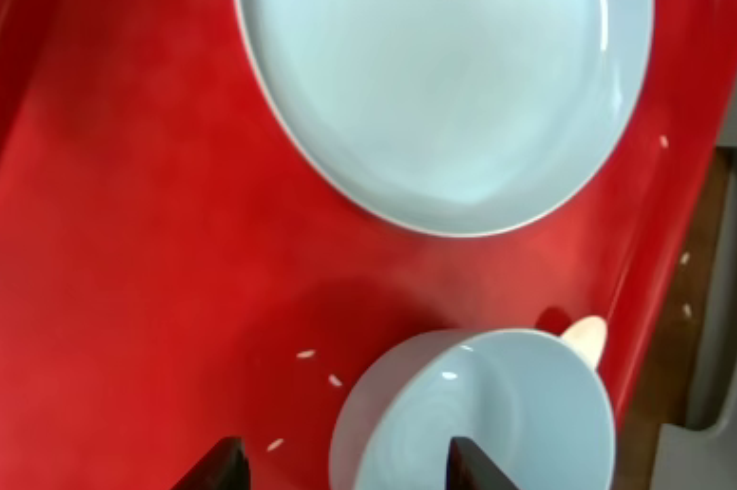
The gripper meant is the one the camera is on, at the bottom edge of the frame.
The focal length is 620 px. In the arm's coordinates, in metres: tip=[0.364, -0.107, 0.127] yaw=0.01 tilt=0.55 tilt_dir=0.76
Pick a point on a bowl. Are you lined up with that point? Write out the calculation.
Bowl: pixel (447, 21)
Going straight down, the gripper lands at: (193, 311)
Offset right in the image: about 0.101 m
Offset up in the image: about 0.112 m
Image right, in the arm's axes = (cos(yaw), sin(yaw)) = (cos(0.01), sin(0.01)) = (1.000, 0.010)
Image up, in the arm's axes = (-sin(yaw), cos(yaw)) = (-0.010, 1.000)
Move = offset right * image right + offset up * image up = 0.101 * (1.000, 0.010) + 0.112 * (-0.010, 1.000) = (0.100, 0.113) m
Goal = tip + move = (0.364, -0.107) + (0.100, 0.113) = (0.464, 0.006) m
Distance to move = sqrt(0.100^2 + 0.113^2) = 0.151 m
Lined up (within 0.02 m)? 0.151 >= 0.02, so no
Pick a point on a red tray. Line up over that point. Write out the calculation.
Red tray: pixel (133, 255)
Going straight down, the gripper lands at: (193, 311)
Offset right in the image: about -0.020 m
Offset up in the image: about 0.021 m
Image right, in the arm's axes = (cos(yaw), sin(yaw)) = (cos(0.01), sin(0.01)) = (1.000, 0.010)
Image up, in the arm's axes = (-sin(yaw), cos(yaw)) = (-0.010, 1.000)
Move = offset right * image right + offset up * image up = -0.020 * (1.000, 0.010) + 0.021 * (-0.010, 1.000) = (-0.020, 0.021) m
Goal = tip + move = (0.364, -0.107) + (-0.020, 0.021) = (0.344, -0.086) m
Distance to move = sqrt((-0.020)^2 + 0.021^2) = 0.029 m
Lined up to begin with (within 0.02 m)? 0.029 >= 0.02, so no
